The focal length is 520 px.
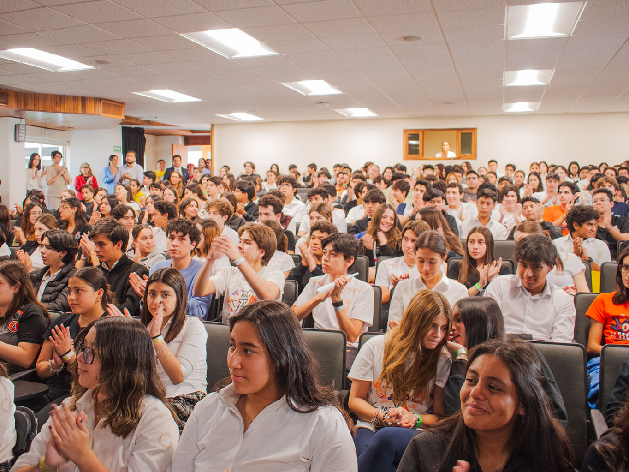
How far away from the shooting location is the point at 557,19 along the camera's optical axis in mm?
4943

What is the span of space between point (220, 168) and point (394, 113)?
16.6 feet

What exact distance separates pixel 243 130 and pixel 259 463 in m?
13.4

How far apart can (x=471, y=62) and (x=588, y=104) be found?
5.26 m

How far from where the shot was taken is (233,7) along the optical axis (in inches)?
175

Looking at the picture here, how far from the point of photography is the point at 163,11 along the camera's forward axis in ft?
14.9

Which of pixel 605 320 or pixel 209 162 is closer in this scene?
pixel 605 320

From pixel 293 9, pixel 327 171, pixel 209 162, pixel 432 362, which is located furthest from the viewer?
pixel 209 162

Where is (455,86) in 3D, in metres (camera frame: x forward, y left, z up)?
(8.43, -2.26, 2.41)

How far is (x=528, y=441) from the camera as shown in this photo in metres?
1.41

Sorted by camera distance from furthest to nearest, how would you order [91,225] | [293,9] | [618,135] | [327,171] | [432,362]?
[618,135]
[327,171]
[91,225]
[293,9]
[432,362]

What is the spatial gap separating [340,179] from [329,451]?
7.66 m

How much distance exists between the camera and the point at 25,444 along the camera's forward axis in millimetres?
2015

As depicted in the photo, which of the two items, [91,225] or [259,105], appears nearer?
[91,225]

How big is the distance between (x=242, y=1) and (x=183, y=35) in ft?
4.31

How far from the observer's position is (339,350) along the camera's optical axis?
253 centimetres

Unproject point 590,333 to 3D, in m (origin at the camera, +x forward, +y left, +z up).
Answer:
(2.93, -1.52, -0.54)

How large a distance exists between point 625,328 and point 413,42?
3861 millimetres

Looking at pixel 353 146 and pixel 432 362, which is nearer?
pixel 432 362

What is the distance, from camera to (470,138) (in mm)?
12850

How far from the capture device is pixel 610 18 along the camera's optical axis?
478 cm

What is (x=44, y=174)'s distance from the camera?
10882 mm

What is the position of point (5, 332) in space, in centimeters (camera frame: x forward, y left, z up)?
(284, 171, -54)
